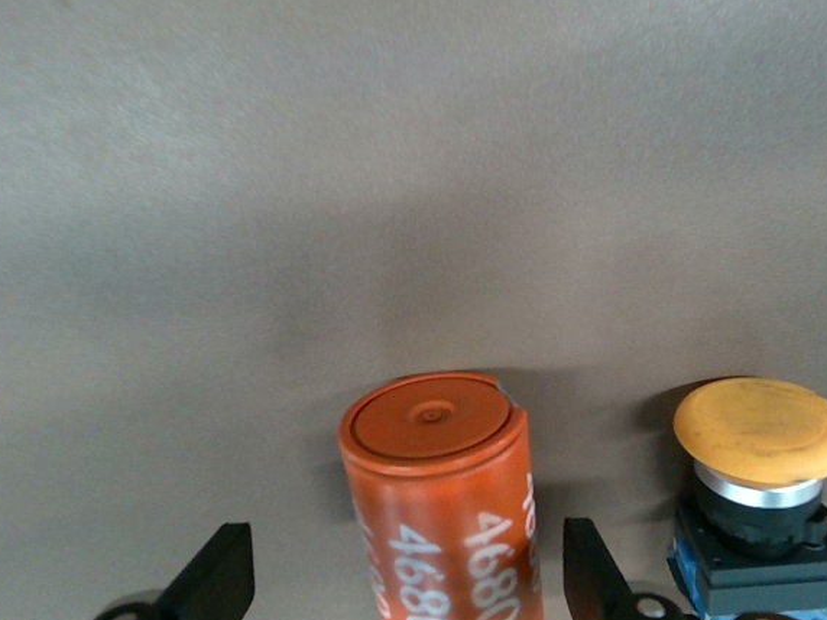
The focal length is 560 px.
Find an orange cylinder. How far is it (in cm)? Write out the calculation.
Location: (435, 451)
Opposite edges: (362, 529), (533, 514)
Size in the image = sqrt((533 - 362)^2 + (529 - 514)^2) = 172 px
Actual size ≈ 4.0 cm
Depth = focal length * actual size / size in the image = 560 * 4.0 / 172 = 13.0 cm
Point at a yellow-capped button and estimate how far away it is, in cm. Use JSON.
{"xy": [766, 432], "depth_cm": 13.2}
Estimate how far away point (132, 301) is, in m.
0.15
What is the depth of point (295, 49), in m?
0.13
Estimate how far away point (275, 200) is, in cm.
13.9
